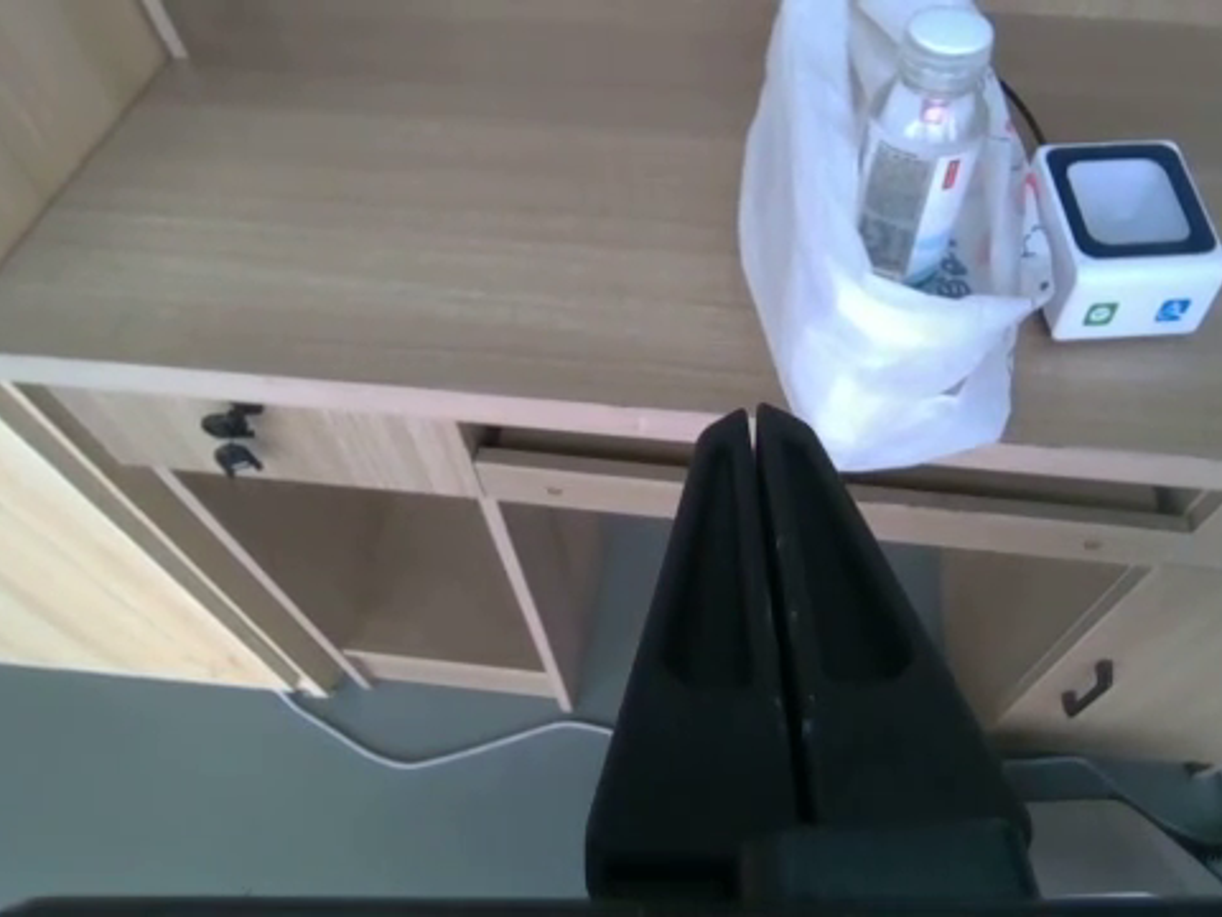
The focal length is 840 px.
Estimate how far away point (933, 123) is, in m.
0.385
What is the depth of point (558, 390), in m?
0.477
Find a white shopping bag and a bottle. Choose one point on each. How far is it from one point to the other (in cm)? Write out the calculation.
White shopping bag: at (892, 355), depth ≈ 38.7 cm
Bottle: at (927, 126), depth ≈ 38.6 cm
Gap in the image plane ≈ 10.8 cm
Depth gap = 38.7 − 38.6 = 0.1 cm
Total distance = √(gap in the image plane² + depth gap²) = √(10.8² + 0.1²) = 10.8 cm
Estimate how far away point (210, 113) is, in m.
0.627
